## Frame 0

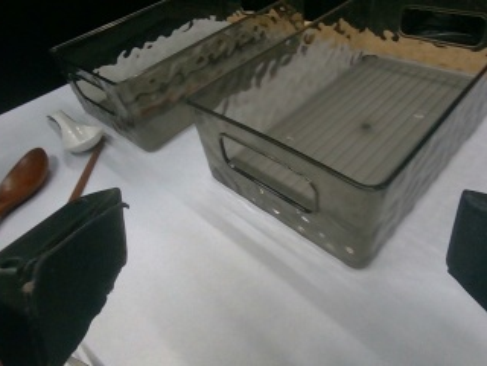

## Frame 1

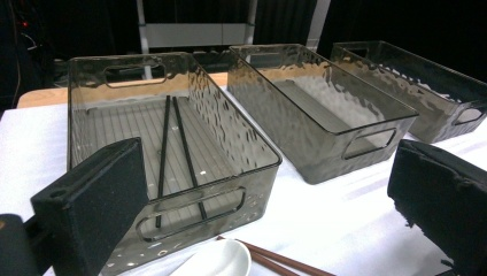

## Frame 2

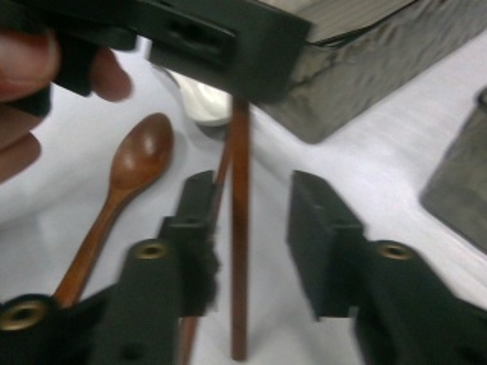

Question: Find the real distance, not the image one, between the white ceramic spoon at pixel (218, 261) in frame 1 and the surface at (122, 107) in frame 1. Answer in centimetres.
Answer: 27.9

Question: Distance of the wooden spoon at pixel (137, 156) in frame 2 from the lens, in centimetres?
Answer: 22.4

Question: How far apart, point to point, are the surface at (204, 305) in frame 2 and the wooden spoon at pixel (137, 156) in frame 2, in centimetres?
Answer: 16.5

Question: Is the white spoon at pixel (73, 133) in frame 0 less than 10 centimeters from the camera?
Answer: no

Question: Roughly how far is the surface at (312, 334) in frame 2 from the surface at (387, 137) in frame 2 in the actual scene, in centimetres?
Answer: 14.6

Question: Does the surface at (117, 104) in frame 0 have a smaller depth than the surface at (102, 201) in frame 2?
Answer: no

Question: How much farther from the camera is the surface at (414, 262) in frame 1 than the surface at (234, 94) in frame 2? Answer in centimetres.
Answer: 14.0

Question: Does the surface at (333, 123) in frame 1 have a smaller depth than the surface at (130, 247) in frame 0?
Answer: no

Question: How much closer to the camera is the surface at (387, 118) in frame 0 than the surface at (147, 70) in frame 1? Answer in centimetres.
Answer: 136.4

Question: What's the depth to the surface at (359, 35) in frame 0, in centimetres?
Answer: 36.2

